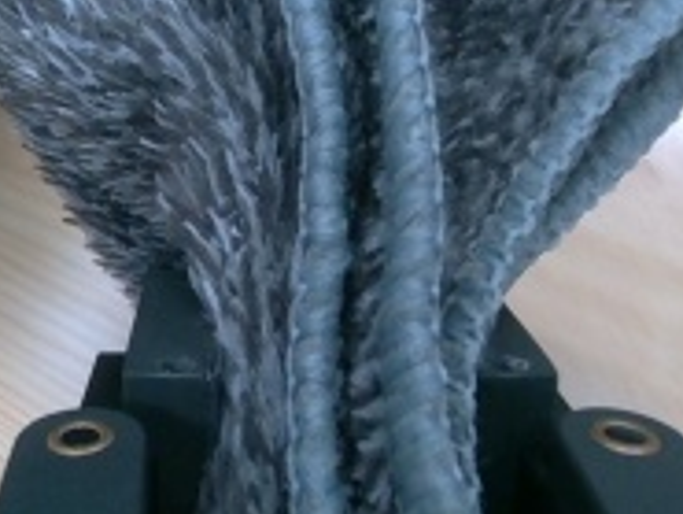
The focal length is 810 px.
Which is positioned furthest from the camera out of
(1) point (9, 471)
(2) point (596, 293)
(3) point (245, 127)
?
(2) point (596, 293)

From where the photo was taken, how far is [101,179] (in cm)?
9.9

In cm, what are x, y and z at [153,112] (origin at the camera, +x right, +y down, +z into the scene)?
(-2.3, -1.7, 9.5)

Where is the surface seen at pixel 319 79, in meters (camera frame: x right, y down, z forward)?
(-0.003, -0.018, 0.083)

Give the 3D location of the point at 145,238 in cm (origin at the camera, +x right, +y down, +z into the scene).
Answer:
(-2.5, -0.2, 9.8)

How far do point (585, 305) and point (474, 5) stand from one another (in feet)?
0.33

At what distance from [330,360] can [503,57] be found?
0.138 feet

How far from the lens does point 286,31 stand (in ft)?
0.29

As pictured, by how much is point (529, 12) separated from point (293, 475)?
0.193 feet

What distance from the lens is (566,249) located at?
7.44 inches

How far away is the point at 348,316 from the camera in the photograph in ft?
0.25

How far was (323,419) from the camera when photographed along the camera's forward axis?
7.0 cm

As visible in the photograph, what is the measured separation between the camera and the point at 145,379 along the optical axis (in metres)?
0.08

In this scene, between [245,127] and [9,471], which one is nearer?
[9,471]

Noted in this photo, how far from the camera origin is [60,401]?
16.5 cm

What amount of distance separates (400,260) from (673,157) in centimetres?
15.0

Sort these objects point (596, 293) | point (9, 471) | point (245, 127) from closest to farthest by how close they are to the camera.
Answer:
point (9, 471), point (245, 127), point (596, 293)

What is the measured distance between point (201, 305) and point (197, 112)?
22 millimetres

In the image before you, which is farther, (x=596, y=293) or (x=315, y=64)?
(x=596, y=293)

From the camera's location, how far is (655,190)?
197mm

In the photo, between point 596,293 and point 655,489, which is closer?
point 655,489

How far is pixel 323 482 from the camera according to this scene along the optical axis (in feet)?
0.22
